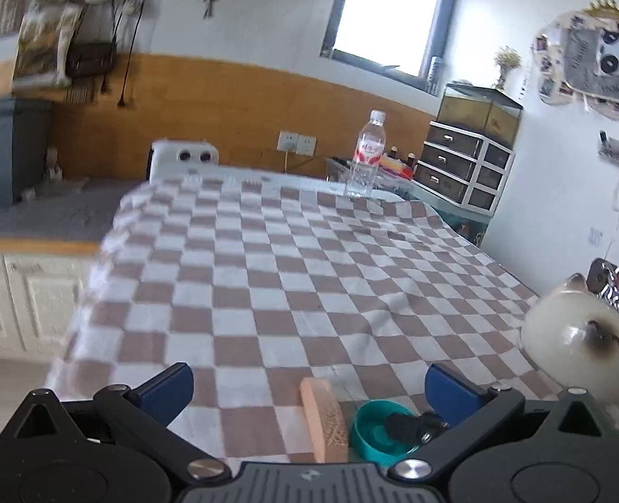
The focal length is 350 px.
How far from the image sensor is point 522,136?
1.134m

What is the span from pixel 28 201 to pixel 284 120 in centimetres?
105.8

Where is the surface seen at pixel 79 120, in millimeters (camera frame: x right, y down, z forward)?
(-917, -552, 1122)

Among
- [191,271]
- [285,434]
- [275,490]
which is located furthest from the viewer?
[191,271]

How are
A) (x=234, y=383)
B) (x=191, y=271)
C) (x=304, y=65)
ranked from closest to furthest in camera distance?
(x=234, y=383), (x=191, y=271), (x=304, y=65)

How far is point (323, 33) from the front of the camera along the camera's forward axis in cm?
130.8

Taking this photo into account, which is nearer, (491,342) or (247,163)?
(491,342)

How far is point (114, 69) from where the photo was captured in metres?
1.094

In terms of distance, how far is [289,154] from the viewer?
58.27 inches

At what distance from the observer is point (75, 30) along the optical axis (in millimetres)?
926

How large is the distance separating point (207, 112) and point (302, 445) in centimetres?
137.2

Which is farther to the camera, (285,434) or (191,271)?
(191,271)

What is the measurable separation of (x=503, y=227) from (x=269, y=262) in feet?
3.738

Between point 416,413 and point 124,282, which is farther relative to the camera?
point 124,282

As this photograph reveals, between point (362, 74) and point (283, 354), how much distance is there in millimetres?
1493

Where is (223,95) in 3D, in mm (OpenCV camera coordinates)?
(-345, -637, 1297)

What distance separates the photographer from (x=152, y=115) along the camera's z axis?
123.6 cm

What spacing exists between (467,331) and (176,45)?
4.565 feet

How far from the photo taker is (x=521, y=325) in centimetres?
37.7

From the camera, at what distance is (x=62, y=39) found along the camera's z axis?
35.09 inches

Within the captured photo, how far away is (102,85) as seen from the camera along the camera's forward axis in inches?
43.44

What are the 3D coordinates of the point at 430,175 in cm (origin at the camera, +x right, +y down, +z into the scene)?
(48.2, -31.0, 133.0)

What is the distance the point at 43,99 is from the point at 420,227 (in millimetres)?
1364
